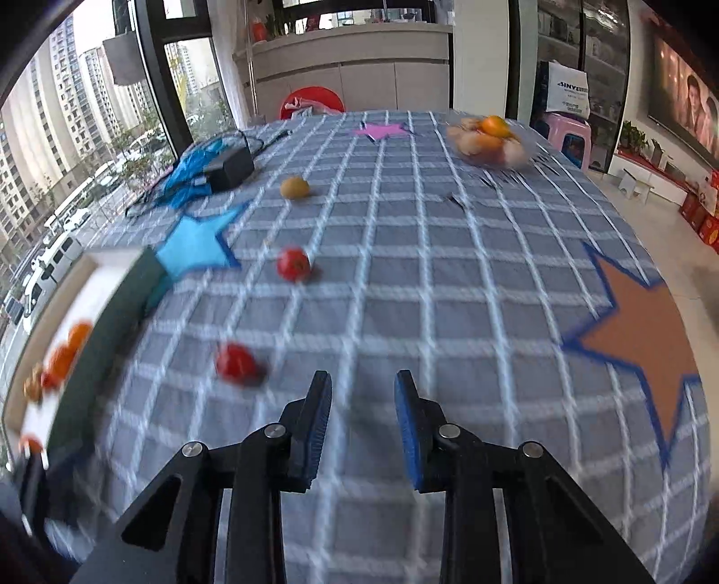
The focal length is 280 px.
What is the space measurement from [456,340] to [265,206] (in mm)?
225

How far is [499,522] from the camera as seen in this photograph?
0.082 metres

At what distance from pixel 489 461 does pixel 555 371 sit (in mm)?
102

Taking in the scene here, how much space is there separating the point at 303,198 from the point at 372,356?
0.187 metres

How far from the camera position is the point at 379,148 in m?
0.332

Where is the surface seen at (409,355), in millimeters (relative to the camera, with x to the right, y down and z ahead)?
(25, 26, 148)

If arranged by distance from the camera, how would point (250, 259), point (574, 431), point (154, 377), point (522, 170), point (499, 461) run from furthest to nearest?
point (522, 170) > point (250, 259) > point (154, 377) > point (574, 431) > point (499, 461)

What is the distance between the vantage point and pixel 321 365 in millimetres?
149

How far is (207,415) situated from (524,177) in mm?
377

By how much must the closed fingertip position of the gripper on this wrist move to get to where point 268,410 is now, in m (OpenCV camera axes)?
(-0.051, 0.019, 0.006)

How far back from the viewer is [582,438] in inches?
4.02

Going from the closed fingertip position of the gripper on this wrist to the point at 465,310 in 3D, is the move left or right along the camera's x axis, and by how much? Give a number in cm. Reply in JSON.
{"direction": "right", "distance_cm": 6.2}

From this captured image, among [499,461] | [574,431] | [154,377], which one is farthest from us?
[154,377]

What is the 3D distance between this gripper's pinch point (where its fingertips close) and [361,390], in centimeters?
1.1

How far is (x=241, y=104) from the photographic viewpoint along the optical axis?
1176 millimetres

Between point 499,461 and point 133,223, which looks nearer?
point 499,461

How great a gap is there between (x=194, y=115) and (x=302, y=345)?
1679 mm

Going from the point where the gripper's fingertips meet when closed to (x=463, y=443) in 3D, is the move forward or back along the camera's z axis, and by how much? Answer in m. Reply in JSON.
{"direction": "back", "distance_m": 0.063}

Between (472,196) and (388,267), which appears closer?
(388,267)

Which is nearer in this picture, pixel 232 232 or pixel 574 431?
pixel 574 431

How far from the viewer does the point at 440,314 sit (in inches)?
6.36

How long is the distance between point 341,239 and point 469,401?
0.491ft

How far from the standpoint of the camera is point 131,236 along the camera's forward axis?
0.287 metres

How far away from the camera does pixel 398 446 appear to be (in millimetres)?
118

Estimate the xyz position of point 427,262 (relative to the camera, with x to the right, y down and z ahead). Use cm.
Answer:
(4.5, -3.1, 18.9)

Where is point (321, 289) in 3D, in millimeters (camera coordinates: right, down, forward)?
(-27, -11, 183)

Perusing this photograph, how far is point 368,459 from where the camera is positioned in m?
0.116
